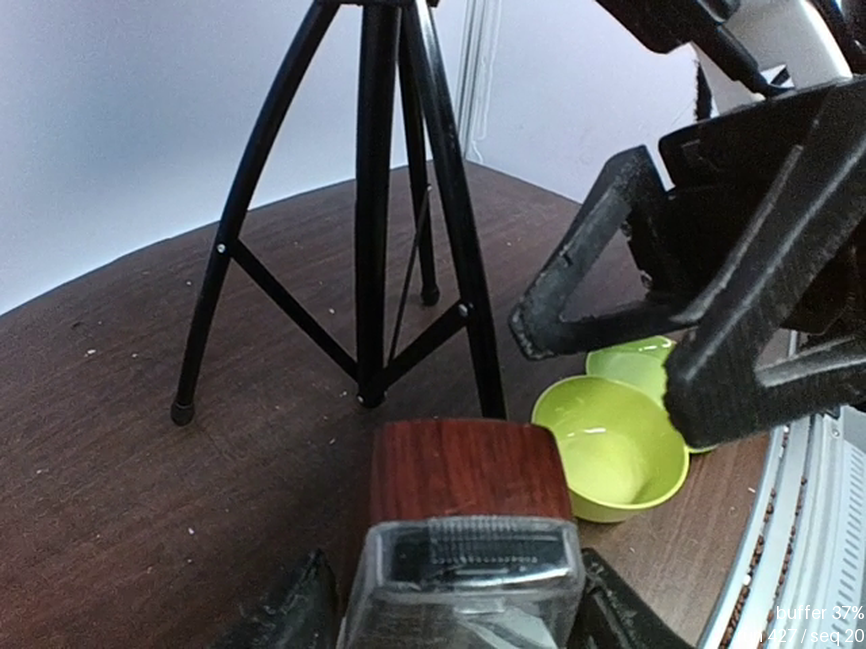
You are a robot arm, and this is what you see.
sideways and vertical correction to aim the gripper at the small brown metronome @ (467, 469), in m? right: 0.003 meters and up: 0.033 meters
